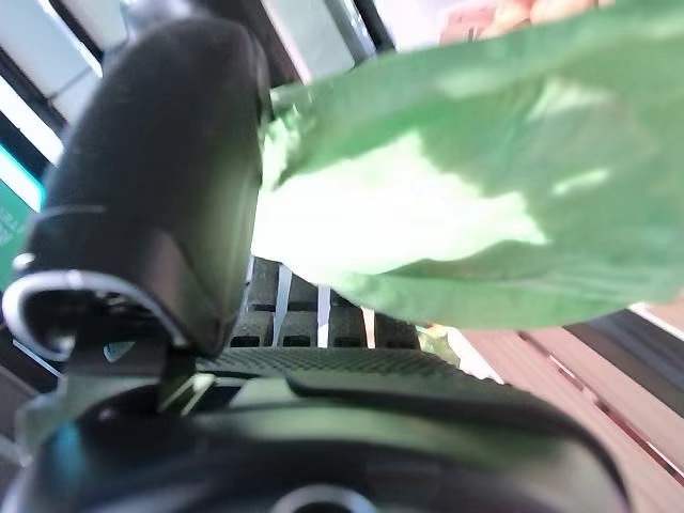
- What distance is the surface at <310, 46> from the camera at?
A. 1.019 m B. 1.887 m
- B.
